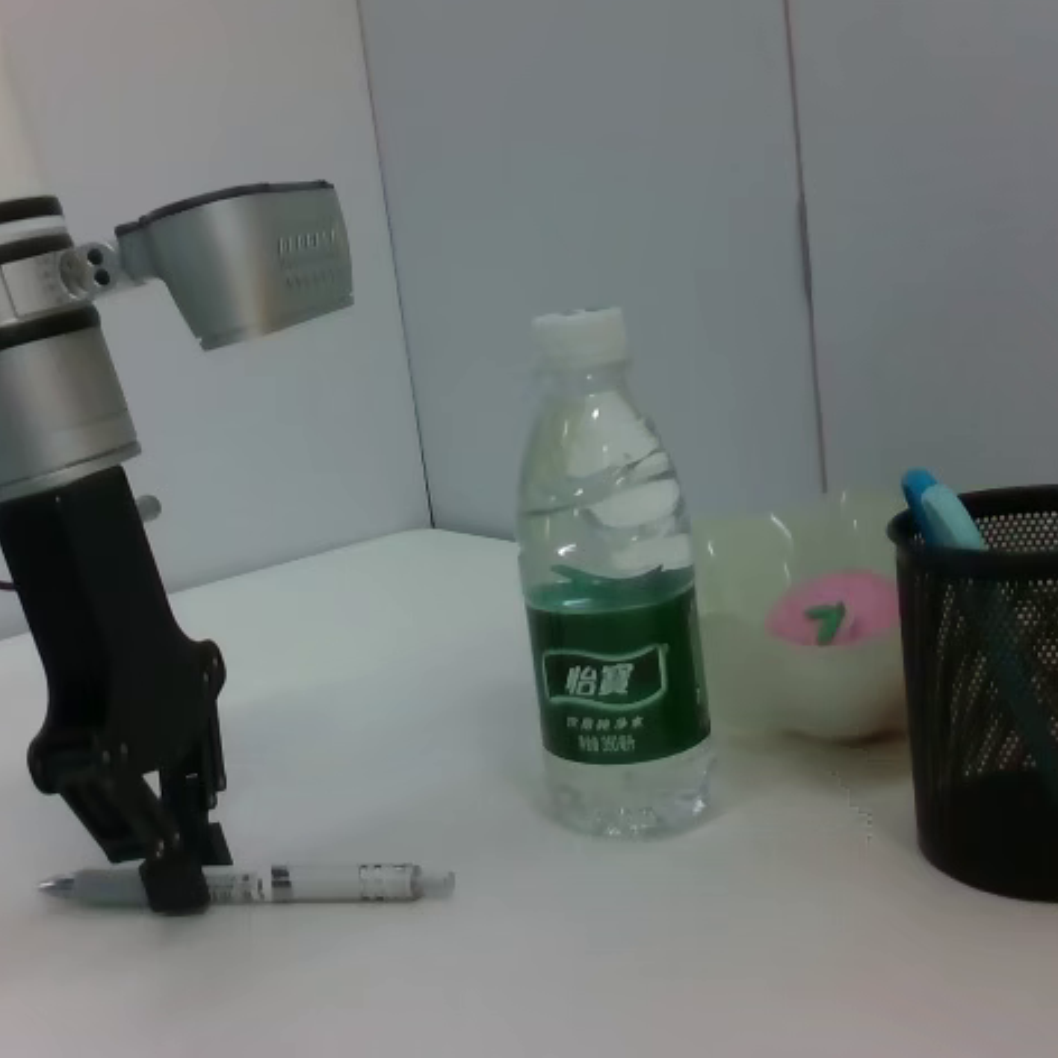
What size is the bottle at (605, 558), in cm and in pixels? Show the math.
Real size: about 17.7 cm
Opposite edges: (581, 312), (634, 836)
Size in pixels = sqrt((634 - 581)^2 + (836 - 312)^2) = 527 px
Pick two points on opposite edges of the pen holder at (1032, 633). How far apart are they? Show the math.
Real size: about 12.7 cm
Opposite edges: (1023, 489), (1023, 897)
Size in pixels = 897 - 489 = 408 px
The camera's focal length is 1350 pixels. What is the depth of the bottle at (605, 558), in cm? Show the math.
Distance = focal length * real size / size in pixels = 1350 * 17.7 / 527 = 45.3 cm
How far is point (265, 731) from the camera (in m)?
0.62
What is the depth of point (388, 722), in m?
0.61
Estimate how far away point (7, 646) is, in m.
0.85
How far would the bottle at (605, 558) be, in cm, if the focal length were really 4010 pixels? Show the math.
Distance = focal length * real size / size in pixels = 4010 * 17.7 / 527 = 134.7 cm
